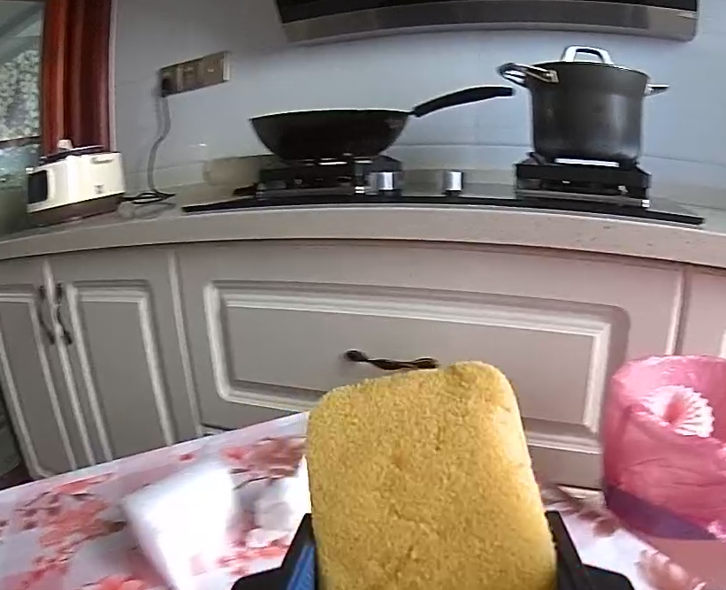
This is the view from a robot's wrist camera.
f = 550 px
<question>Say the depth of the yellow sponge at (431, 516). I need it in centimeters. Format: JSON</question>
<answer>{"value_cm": 9.9}</answer>
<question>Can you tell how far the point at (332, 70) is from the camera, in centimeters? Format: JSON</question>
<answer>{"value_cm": 125.6}</answer>
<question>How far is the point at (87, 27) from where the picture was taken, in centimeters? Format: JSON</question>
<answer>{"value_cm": 147.9}</answer>
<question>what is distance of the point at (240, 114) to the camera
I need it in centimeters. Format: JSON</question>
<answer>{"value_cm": 138.3}</answer>
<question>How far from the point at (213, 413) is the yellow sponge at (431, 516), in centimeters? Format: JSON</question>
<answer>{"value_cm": 86.0}</answer>
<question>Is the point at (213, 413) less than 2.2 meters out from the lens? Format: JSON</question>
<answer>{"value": true}</answer>
